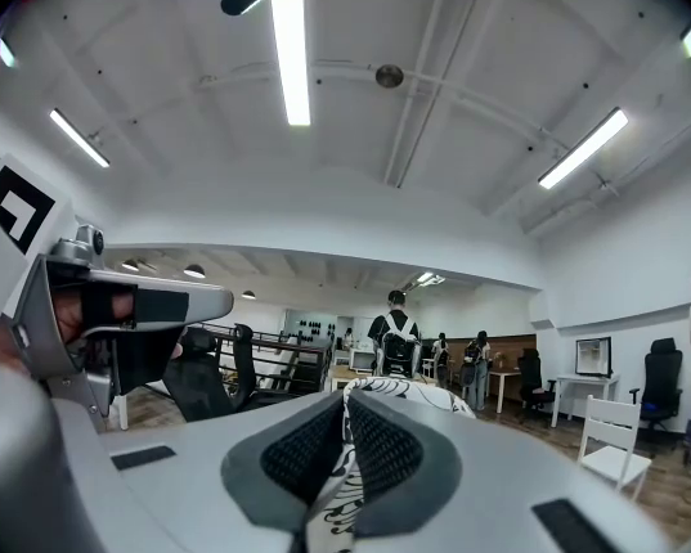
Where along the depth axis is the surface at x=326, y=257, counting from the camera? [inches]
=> 88.9 inches
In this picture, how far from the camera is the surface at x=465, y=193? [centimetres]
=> 248.9 centimetres
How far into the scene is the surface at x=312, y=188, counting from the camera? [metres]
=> 2.399 metres
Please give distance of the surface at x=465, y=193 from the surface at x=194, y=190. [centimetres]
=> 394.3 centimetres
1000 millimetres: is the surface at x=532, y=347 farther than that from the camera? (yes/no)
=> yes
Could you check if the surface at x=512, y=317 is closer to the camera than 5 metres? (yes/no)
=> yes
